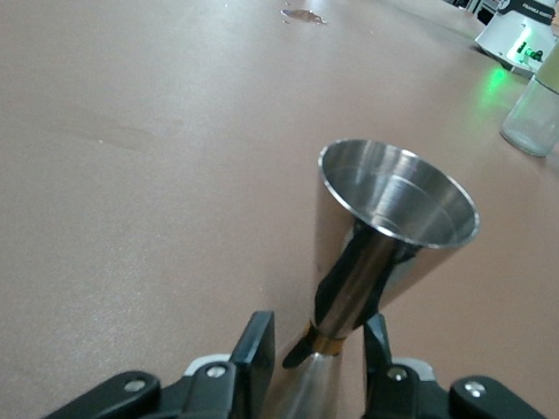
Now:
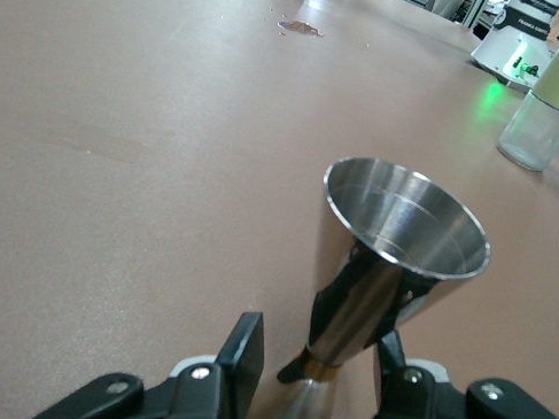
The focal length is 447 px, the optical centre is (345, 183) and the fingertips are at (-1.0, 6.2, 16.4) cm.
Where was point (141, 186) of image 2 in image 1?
[153, 174]
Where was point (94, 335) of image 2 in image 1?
[114, 315]
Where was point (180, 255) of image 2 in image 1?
[192, 240]
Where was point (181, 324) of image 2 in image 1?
[195, 305]
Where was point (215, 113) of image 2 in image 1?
[221, 101]
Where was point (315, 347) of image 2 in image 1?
[322, 323]
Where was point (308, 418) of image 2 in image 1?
[315, 391]
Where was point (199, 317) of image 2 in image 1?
[211, 298]
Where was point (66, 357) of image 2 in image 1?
[88, 335]
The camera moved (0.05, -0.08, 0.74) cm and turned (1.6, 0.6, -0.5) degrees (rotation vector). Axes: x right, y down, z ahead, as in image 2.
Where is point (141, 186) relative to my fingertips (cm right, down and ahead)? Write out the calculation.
Match in image 1: (153, 174)
Lens distortion: small
With the camera's turn undone = (153, 174) rotated by (-1.6, -0.6, 0.5) degrees = (148, 185)
Disparity in x = 148 - 141 = 7 px, too small to triangulate
Estimated depth ≈ 26.3 cm
Right of the camera = (x - centre x) * depth / focal length = (141 - 345) * 26.3 / 447 = -12.0 cm
Down from the camera = (y - centre y) * depth / focal length = (186 - 183) * 26.3 / 447 = 0.2 cm
From the fingertips = (right, down, depth) - fingertips = (-12.0, 0.2, 26.3) - (-1.0, 6.2, 16.4) = (-11.0, -6.0, 9.9) cm
Would the fingertips close on that exact spot? no
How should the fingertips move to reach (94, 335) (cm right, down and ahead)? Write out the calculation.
Match in image 1: (114, 315)
Lens distortion: small
With the camera's turn undone = (114, 315) rotated by (-1.6, -0.6, 0.5) degrees = (105, 327)
Disparity in x = 105 - 94 = 11 px
Pixels from centre = 105 - 345 = -240 px
Depth = (focal length * move right - pixels from centre * move ahead) / disparity = (447 * 0.05 - (-240) * 0.74) / 11 = (22.35 - (-177.6)) / 11 = 199.95 / 11 = 18.2 cm
Right of the camera ≈ -10.4 cm
Down from the camera ≈ 6.3 cm
From the fingertips = (right, down, depth) - fingertips = (-10.4, 6.3, 18.2) - (-1.0, 6.2, 16.4) = (-9.4, 0.1, 1.8) cm
Would the fingertips close on that exact spot? no
